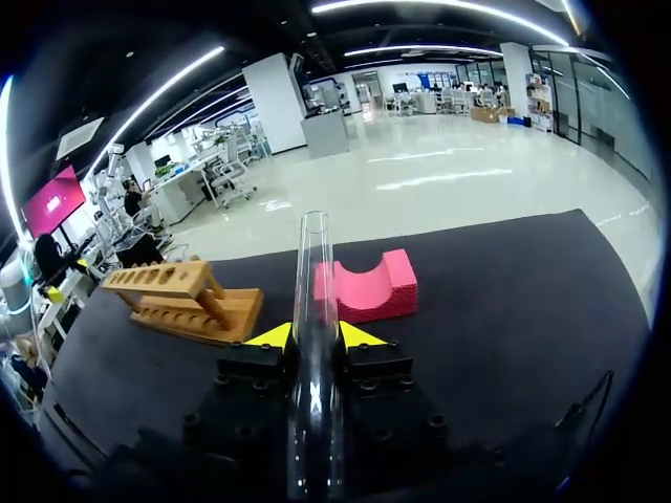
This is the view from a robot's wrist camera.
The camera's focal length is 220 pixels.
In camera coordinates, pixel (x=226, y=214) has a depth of 2.72 meters.
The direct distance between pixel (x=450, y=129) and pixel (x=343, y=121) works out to 2.29 meters.
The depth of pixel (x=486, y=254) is 0.19 meters.
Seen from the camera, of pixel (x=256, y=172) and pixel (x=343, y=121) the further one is pixel (x=256, y=172).
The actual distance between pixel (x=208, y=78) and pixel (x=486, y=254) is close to 5.76 meters.
